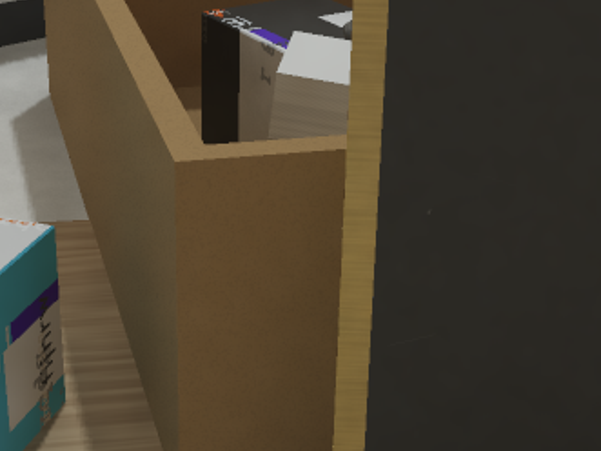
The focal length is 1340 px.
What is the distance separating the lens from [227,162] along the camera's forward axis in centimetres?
37.7

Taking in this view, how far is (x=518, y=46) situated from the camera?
0.35 metres

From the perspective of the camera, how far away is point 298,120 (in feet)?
1.63

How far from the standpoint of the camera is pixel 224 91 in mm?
672

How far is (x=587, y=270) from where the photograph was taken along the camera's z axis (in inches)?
14.34

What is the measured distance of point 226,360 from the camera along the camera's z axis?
405 mm

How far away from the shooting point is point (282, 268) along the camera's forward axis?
39.6cm

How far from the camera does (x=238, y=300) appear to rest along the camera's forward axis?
0.40 meters
